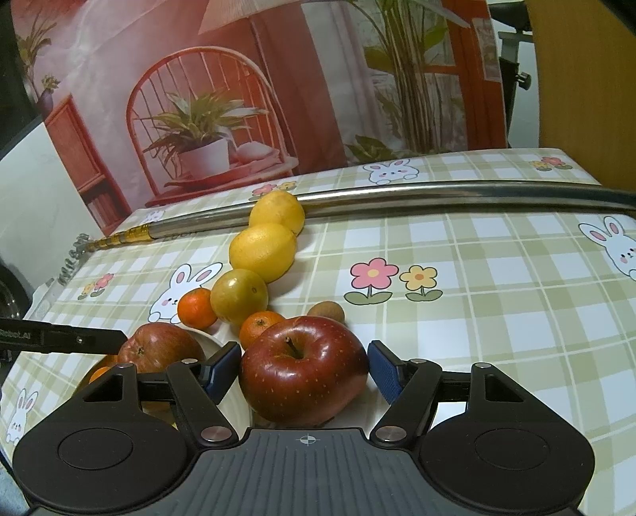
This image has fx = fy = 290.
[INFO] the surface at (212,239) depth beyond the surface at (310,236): 0.07 m.
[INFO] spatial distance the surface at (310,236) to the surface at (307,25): 0.47 m.
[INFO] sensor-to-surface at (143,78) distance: 0.52 m.
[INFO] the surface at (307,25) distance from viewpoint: 0.43 m.
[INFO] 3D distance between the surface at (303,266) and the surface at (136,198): 0.73 m.
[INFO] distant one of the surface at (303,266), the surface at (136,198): The surface at (136,198).
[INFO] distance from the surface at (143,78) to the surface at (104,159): 0.29 m.
